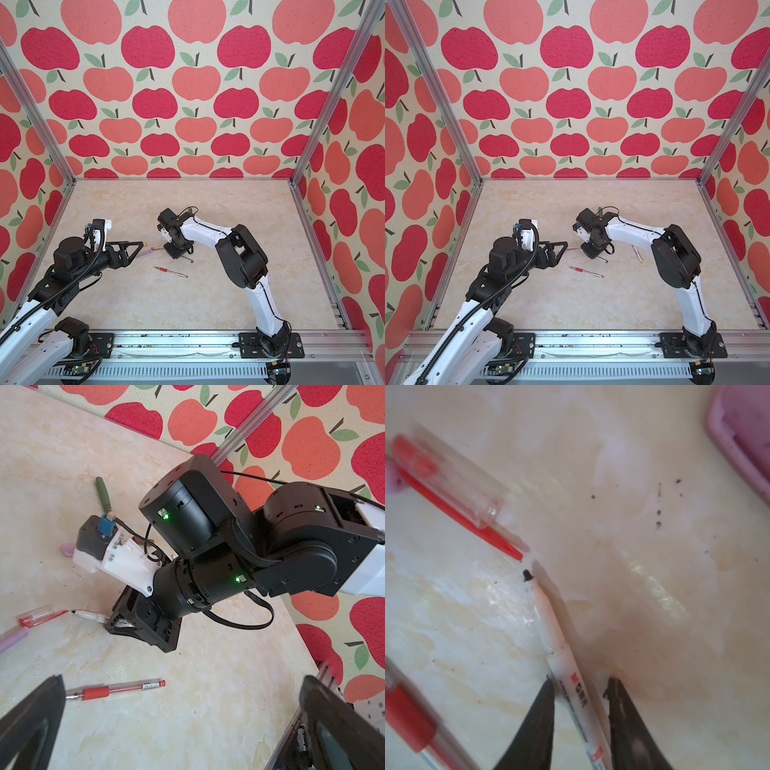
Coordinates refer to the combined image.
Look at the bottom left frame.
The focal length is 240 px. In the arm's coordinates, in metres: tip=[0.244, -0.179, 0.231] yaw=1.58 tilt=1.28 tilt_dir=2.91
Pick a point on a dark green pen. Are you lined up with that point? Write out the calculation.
Dark green pen: pixel (104, 496)
Spot straight below the gripper: (27, 745)
Offset right in the image ≈ -0.003 m
Offset up in the image ≈ 0.326 m
Image right, in the arm's axes = (cos(yaw), sin(yaw)) = (cos(1.58), sin(1.58)) = (-0.009, 1.000)
Image up, in the arm's axes = (-sin(yaw), cos(yaw)) = (-1.000, -0.009)
Move = offset right × image right + offset up × image up = -0.003 × (-0.009, 1.000) + 0.326 × (-1.000, -0.009) = (-0.326, -0.006) m
New position = tip + move = (0.244, -0.179) + (-0.326, -0.006) = (-0.082, -0.185) m
Distance to move = √((-0.326)² + (-0.006)²) = 0.326 m
Lined up (within 0.02 m)? 0.326 ≥ 0.02, so no
